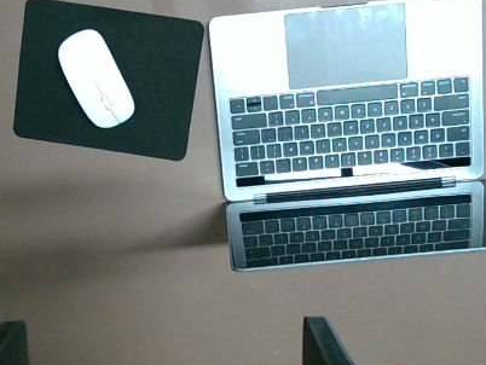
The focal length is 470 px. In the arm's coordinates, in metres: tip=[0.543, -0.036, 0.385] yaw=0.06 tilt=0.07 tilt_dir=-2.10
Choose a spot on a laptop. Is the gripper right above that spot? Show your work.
Laptop: pixel (347, 102)
Where the gripper would land: (201, 156)
Gap right in the picture ≈ 0.167 m
Gap up in the picture ≈ 0.060 m
Picture right, in the arm's axes = (cos(yaw), sin(yaw)) = (cos(0.06), sin(0.06)) = (0.998, 0.060)
Picture up, in the arm's axes = (-sin(yaw), cos(yaw)) = (-0.060, 0.998)
Move = gap right * picture right + gap up * picture up = 0.167 * (0.998, 0.060) + 0.060 * (-0.060, 0.998) = (0.163, 0.070) m
Goal = tip + move = (0.543, -0.036) + (0.163, 0.070) = (0.706, 0.034) m
Distance to move = sqrt(0.163^2 + 0.070^2) = 0.177 m
Lined up (within 0.02 m)? 0.177 >= 0.02, so no
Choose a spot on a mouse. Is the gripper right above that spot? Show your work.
Mouse: pixel (87, 62)
Where the gripper would land: (201, 156)
Gap right in the picture ≈ -0.123 m
Gap up in the picture ≈ 0.112 m
Picture right, in the arm's axes = (cos(yaw), sin(yaw)) = (cos(0.06), sin(0.06)) = (0.998, 0.060)
Picture up, in the arm's axes = (-sin(yaw), cos(yaw)) = (-0.060, 0.998)
Move = gap right * picture right + gap up * picture up = -0.123 * (0.998, 0.060) + 0.112 * (-0.060, 0.998) = (-0.129, 0.104) m
Goal = tip + move = (0.543, -0.036) + (-0.129, 0.104) = (0.414, 0.068) m
Distance to move = sqrt((-0.129)^2 + 0.104^2) = 0.166 m
Lined up (within 0.02 m)? 0.166 >= 0.02, so no
